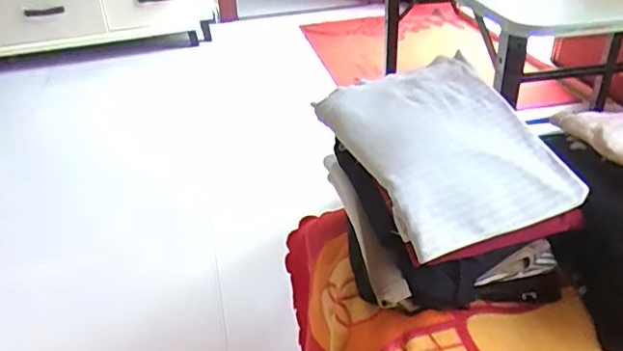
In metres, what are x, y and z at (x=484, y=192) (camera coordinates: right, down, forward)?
(0.170, 0.017, 0.549)

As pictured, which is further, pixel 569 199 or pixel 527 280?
pixel 527 280

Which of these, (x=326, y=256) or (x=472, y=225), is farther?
(x=326, y=256)

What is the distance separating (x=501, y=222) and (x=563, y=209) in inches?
2.55

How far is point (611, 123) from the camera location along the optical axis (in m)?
0.64

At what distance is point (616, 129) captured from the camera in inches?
24.45

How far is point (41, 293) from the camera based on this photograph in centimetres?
105.8

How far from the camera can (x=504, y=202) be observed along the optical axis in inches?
21.57

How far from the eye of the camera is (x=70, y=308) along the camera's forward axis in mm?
1072

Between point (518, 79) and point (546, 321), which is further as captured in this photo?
point (518, 79)

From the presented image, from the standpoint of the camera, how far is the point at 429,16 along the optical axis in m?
2.54

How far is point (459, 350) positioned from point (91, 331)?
0.79 meters

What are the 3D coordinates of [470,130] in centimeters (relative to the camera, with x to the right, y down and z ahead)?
(16.5, -4.7, 58.2)

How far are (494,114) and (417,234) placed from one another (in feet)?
0.58

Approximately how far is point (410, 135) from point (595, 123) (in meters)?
0.23

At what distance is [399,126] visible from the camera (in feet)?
1.91

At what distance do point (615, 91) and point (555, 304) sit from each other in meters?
1.40

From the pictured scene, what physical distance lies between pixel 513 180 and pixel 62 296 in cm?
86.1

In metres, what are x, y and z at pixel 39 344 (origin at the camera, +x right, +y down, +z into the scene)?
(-0.549, 0.341, 1.130)

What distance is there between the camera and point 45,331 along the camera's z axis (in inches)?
44.05

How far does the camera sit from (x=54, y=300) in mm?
1056

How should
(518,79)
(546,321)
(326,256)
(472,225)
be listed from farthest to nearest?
(518,79) > (326,256) > (546,321) > (472,225)

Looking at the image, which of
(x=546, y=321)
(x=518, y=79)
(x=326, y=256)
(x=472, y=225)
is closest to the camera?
(x=472, y=225)
